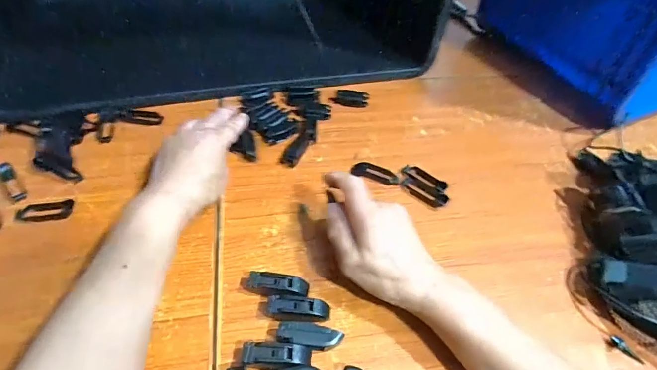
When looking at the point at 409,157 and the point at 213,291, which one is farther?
the point at 409,157

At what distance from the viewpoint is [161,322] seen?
0.336 m

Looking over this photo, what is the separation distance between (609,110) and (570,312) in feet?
0.978

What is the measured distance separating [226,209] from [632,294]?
0.399m

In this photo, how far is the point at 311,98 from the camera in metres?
0.551

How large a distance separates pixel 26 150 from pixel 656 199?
68.8cm

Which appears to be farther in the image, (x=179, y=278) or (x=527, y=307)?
(x=527, y=307)

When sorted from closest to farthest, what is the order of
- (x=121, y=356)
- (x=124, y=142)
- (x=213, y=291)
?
(x=121, y=356) → (x=213, y=291) → (x=124, y=142)

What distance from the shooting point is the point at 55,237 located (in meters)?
0.392

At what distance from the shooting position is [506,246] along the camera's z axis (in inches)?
17.42

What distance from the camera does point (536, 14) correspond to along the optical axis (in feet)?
1.951

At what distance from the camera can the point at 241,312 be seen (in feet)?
1.144

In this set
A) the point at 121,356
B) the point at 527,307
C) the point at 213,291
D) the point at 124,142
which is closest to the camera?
the point at 121,356

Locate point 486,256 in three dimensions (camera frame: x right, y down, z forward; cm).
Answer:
(17.8, 8.0, 44.0)

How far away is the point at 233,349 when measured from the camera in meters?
0.327

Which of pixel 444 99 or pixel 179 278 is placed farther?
pixel 444 99

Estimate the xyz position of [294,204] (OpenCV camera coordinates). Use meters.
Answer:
(-0.037, 0.021, 0.432)

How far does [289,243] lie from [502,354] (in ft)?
0.697

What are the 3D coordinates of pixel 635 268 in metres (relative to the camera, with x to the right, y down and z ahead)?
(0.283, 0.077, 0.361)

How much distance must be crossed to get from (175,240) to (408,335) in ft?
0.718

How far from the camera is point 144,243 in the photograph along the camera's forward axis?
0.309m

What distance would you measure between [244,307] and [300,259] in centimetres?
7.1

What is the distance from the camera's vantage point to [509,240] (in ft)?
1.464
